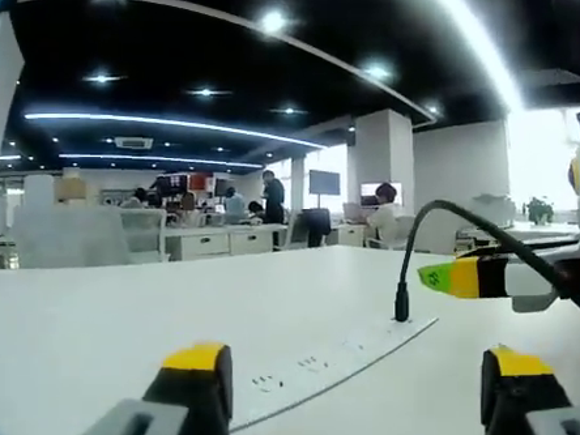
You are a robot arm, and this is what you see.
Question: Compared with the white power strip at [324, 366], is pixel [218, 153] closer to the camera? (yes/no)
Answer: no

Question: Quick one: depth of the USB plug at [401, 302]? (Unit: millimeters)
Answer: About 264 mm from the camera.

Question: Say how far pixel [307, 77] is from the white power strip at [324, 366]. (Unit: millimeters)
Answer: Best guess: 4079 mm.

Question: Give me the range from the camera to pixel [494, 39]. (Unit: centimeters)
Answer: The camera is 198.1 cm from pixel [494, 39].

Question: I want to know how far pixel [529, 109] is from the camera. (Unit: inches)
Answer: Roughly 117.4 in from the viewpoint.

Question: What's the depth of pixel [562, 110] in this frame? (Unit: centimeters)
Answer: Looks like 249.0 cm.

